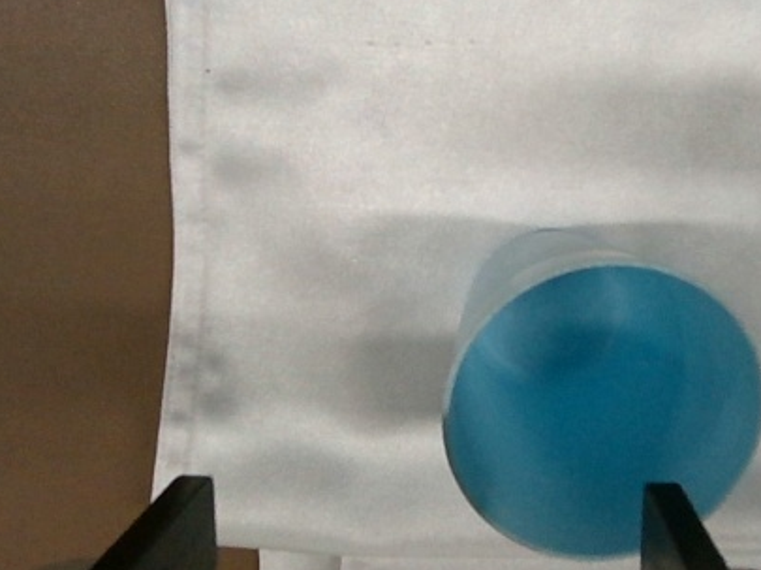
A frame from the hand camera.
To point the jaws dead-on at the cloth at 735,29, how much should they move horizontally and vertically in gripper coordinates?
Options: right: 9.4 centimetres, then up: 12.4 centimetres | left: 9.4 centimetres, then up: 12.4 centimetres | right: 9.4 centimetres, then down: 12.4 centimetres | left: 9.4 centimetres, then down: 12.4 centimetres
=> right: 9.4 centimetres, then up: 12.4 centimetres
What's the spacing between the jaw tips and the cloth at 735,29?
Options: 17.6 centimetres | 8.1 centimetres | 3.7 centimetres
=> 17.6 centimetres
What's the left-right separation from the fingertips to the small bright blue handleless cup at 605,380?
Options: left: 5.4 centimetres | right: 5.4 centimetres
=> right: 5.4 centimetres
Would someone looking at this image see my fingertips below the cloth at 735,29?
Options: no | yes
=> yes
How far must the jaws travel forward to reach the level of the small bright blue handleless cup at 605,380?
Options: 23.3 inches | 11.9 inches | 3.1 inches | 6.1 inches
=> 3.1 inches
